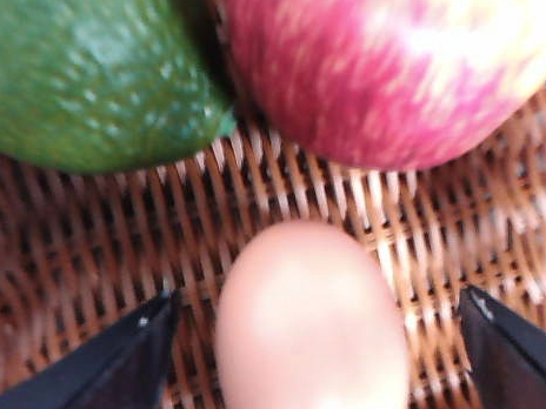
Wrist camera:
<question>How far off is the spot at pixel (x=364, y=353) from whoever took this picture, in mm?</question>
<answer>112 mm</answer>
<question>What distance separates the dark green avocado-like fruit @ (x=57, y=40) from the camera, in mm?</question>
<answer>97 mm</answer>
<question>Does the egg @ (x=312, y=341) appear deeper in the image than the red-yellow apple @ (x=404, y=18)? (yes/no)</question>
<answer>yes</answer>
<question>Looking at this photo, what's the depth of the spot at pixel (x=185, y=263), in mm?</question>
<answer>148 mm</answer>
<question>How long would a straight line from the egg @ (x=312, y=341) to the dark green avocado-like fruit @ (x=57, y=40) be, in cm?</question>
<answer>7.4 cm</answer>
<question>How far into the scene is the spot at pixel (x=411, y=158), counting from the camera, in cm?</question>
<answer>10.5 cm</answer>
